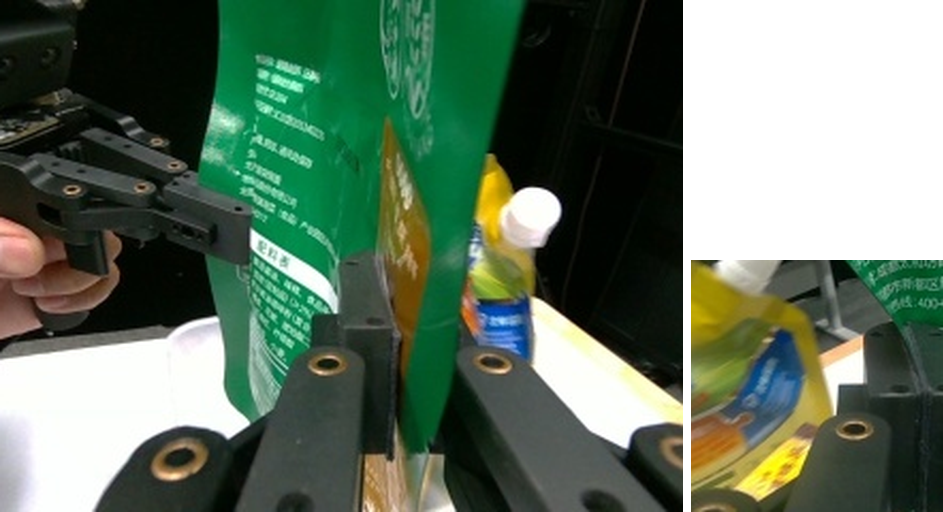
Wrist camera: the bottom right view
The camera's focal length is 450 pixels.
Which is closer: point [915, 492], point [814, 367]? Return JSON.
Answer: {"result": "point [915, 492]"}
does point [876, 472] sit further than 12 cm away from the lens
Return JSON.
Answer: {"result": false}
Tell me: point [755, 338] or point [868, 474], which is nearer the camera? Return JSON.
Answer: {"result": "point [868, 474]"}
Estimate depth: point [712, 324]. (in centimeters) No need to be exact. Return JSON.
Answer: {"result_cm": 20}
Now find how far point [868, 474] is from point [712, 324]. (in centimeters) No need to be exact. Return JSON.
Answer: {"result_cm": 15}
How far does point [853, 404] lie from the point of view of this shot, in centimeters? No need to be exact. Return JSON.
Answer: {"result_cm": 9}
